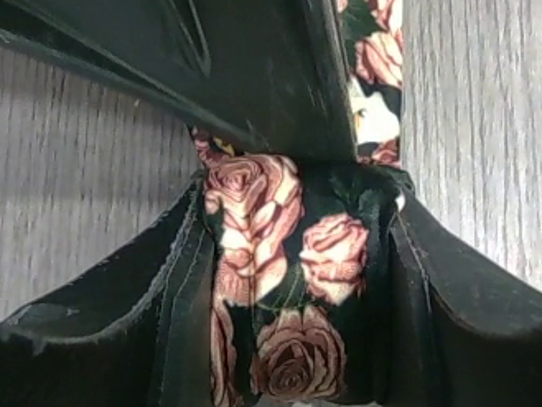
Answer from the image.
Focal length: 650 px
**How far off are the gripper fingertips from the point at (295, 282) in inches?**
1.8 inches

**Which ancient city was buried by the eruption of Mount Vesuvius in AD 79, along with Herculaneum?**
Pompeii was buried by that eruption.

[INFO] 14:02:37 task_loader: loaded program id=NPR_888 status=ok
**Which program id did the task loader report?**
The task loader reported program id NPR_888.

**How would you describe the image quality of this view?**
The picture is a bit soft and grainy, but the main shapes and patterns are still clear.

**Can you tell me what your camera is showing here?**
Dark gripper parts are around a piece of dark material with a pink floral print, above a grey, wood-grain surface.

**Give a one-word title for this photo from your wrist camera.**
Roses

